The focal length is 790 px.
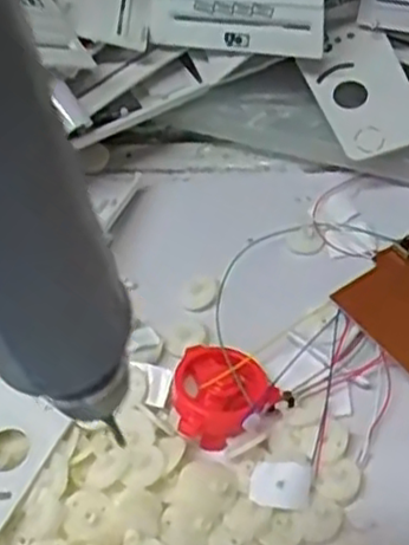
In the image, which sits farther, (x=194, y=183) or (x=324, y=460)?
(x=194, y=183)

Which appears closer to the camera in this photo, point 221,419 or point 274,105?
point 221,419

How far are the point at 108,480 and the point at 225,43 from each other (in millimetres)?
268

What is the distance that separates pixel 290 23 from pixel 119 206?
0.496ft

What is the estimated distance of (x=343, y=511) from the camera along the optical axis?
381 millimetres

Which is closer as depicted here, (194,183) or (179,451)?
(179,451)

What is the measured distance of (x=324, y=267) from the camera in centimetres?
46.6

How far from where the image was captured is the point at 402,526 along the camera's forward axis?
0.374 m

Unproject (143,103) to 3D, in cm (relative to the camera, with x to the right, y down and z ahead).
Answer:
(-3.9, -10.8, 50.4)

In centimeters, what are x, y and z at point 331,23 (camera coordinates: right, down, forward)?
(8.1, -16.1, 49.8)

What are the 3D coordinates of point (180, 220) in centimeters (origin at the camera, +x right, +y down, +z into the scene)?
(-1.5, -3.3, 49.7)

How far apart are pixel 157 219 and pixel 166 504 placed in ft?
0.595

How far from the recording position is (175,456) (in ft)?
1.302

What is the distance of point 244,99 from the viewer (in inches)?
20.65

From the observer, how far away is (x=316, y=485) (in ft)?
1.265

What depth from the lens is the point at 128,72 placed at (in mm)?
496

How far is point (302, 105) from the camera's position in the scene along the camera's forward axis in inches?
19.83

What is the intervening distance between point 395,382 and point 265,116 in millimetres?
200

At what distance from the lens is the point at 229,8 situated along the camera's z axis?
479 millimetres

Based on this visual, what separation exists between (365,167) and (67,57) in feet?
0.628
